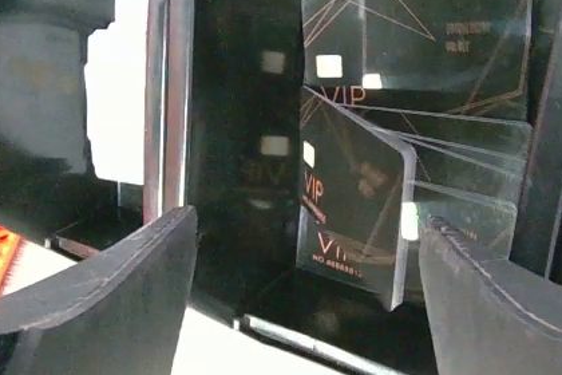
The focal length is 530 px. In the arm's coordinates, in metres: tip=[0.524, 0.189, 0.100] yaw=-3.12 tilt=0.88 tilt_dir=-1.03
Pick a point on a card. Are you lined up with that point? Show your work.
Card: at (359, 169)
Where the gripper would land if it went straight down: (397, 187)
Gap right in the image ≈ -0.017 m
Gap up in the image ≈ 0.005 m
Image right, in the arm's axes = (cos(yaw), sin(yaw)) = (cos(-3.12), sin(-3.12)) = (-1.000, -0.022)
Image up, in the arm's axes = (-sin(yaw), cos(yaw)) = (0.022, -1.000)
Move = gap right * image right + gap up * image up = -0.017 * (-1.000, -0.022) + 0.005 * (0.022, -1.000) = (0.017, -0.005) m
New position = tip + move = (0.524, 0.189) + (0.017, -0.005) = (0.541, 0.184) m
Length of the move = sqrt(0.017^2 + (-0.005)^2) = 0.018 m
Lined up (within 0.02 m)? 0.018 < 0.02, so yes
